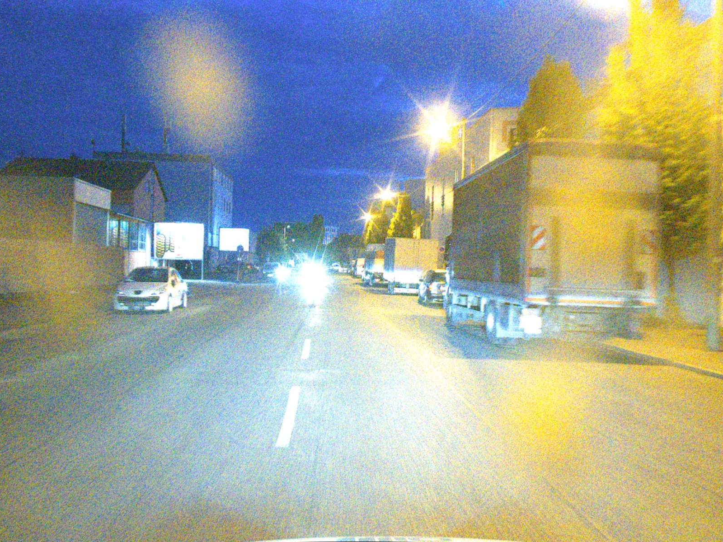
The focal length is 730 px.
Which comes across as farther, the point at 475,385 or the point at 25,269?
the point at 25,269

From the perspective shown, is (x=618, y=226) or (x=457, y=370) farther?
(x=618, y=226)

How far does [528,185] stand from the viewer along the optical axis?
13.4 m

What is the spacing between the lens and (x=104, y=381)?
9542mm

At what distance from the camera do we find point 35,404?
26.0 feet

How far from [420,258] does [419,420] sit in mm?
35905

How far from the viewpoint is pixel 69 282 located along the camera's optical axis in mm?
31910

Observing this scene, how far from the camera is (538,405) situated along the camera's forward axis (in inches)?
327

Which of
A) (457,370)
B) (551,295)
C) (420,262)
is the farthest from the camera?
(420,262)

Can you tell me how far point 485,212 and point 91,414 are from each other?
37.4 ft

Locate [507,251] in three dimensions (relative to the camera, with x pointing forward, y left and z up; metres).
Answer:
(14.91, -2.97, 0.38)

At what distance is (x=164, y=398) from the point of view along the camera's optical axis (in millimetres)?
8217

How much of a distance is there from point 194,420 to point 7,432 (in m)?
1.64

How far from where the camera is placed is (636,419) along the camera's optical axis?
7562mm

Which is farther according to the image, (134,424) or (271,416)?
(271,416)

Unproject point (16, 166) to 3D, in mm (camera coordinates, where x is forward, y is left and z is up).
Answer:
(72724, 34484, 9919)

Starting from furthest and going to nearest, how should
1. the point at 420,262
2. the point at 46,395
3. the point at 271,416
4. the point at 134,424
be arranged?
the point at 420,262, the point at 46,395, the point at 271,416, the point at 134,424

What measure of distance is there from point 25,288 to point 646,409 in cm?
2481

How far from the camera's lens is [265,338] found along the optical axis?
1542 centimetres

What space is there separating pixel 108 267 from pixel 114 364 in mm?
27912

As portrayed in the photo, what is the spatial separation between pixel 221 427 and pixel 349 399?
6.25 feet

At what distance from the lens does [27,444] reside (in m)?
6.10

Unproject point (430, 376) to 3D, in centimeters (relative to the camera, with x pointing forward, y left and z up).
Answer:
(1017, -96, -141)
